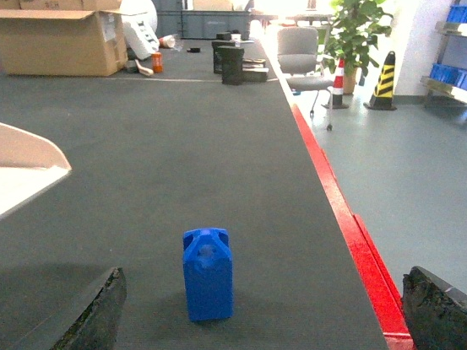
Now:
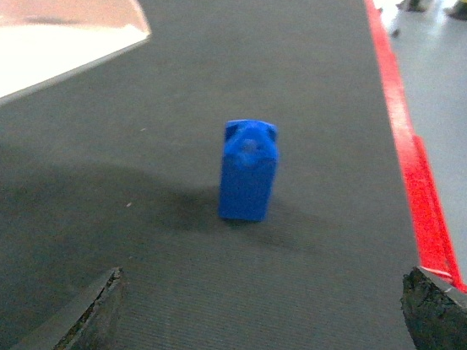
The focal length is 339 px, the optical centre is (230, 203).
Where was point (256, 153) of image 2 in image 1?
[213, 256]
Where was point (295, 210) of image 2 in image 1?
[259, 301]
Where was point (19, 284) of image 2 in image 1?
out of view
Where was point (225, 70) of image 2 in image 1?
[181, 185]
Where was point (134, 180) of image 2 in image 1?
hidden
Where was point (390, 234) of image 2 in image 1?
[349, 306]
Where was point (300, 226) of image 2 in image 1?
[266, 315]
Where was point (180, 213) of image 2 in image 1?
[152, 324]
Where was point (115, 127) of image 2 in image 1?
[83, 252]
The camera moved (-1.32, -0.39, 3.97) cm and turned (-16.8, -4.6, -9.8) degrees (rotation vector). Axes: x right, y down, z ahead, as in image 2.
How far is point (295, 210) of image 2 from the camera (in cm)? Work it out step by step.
Match in image 1: (259, 301)
Lens distortion: small
With the camera's turn undone = (259, 301) rotated by (16.8, 4.6, 9.8) degrees = (277, 205)
Disparity in x = 277 - 295 = -18 px
Pixels from centre = 277 - 230 = 47 px
Depth = (focal length * move right - pixels from centre * move ahead) / disparity = (339 * (-1.32) - 47 * 3.97) / (-18) = (-447.48 - 186.59) / (-18) = -634.07 / (-18) = 35.2 cm
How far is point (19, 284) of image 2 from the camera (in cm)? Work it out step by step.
Match in image 1: out of view, so can't triangulate
Depth: about 27.5 cm
